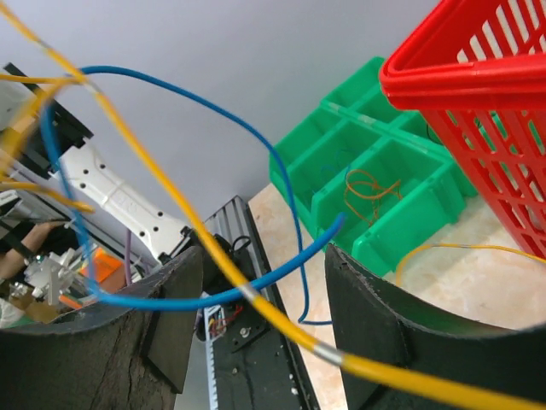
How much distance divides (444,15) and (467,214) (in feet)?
0.794

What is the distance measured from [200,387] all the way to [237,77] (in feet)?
1.870

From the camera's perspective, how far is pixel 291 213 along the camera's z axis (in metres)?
0.625

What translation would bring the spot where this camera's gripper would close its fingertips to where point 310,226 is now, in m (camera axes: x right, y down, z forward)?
(0.059, 0.008, 0.350)

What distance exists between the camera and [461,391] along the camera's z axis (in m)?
0.051

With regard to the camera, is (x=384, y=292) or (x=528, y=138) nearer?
(x=384, y=292)

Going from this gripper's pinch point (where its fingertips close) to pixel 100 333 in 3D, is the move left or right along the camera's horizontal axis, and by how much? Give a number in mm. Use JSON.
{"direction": "left", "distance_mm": 28}

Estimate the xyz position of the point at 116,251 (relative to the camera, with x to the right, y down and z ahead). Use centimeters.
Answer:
(-38.9, 10.8, 82.8)

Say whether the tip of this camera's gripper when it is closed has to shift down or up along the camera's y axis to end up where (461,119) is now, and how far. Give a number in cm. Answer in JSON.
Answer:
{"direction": "up", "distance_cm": 7.5}

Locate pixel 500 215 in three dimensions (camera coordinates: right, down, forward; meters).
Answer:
(0.192, 0.007, 0.279)

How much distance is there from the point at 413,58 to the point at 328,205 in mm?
258

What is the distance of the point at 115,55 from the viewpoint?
0.626 metres

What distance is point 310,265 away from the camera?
50.7cm

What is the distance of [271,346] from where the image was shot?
1.470 ft

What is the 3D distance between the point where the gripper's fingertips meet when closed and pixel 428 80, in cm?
13.3

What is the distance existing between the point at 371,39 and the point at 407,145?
1.339 ft

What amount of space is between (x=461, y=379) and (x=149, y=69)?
720 millimetres

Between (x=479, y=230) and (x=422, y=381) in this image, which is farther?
(x=479, y=230)

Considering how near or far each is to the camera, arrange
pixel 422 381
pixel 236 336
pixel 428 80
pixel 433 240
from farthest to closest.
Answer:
pixel 236 336, pixel 433 240, pixel 428 80, pixel 422 381

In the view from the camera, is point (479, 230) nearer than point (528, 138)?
No

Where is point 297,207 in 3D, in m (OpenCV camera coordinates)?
(0.041, -0.001, 0.557)

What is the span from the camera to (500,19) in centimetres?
27.4

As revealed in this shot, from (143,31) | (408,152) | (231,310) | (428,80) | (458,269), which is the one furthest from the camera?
(143,31)

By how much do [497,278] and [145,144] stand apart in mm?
662

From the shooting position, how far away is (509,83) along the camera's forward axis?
0.493 feet

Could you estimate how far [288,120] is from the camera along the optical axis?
0.754 meters

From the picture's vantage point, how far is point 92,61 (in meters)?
0.624
